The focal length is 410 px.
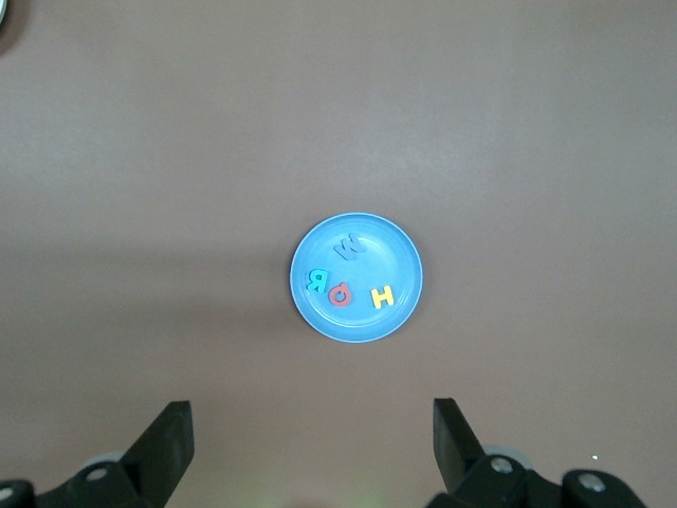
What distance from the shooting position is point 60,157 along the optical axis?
60.0 centimetres

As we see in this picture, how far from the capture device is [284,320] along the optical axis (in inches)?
25.13

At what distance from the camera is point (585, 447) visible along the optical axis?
67.3 cm

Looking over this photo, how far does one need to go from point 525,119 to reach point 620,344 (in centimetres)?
39.0

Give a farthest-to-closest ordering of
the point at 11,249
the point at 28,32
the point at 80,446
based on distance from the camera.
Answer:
the point at 80,446, the point at 11,249, the point at 28,32

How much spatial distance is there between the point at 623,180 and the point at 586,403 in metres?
0.360

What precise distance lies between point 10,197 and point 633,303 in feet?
3.191

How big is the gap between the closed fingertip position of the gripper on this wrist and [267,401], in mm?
532

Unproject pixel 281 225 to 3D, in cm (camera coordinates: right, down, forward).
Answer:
(-8.9, -4.5, 61.8)

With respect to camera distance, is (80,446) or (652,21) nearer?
(652,21)

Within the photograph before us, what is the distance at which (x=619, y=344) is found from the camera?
650 millimetres

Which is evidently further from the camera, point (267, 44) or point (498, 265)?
point (498, 265)

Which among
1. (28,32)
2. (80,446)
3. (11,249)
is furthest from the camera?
(80,446)

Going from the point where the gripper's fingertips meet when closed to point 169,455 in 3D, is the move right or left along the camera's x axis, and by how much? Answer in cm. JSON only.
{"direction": "left", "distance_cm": 4.3}

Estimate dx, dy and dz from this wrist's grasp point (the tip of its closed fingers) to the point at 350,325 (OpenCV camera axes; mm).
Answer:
(25, 47, 465)

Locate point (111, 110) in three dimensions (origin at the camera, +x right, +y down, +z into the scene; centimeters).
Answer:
(-33.5, -21.2, 59.2)

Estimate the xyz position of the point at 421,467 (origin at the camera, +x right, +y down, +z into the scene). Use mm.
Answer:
(133, 350, 673)

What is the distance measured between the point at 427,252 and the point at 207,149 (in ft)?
1.191

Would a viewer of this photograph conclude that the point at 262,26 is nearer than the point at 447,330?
Yes

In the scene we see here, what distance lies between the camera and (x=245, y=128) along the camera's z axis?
1.963ft

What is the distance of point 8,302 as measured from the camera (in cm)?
63.0

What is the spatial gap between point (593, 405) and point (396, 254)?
1.364 ft

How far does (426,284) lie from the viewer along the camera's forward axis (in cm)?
63.3

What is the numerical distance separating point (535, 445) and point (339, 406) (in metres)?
0.333

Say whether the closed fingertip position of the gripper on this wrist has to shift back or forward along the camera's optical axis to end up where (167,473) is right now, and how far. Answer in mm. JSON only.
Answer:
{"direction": "back", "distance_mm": 38}

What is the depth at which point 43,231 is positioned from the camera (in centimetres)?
61.5

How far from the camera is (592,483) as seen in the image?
0.308ft
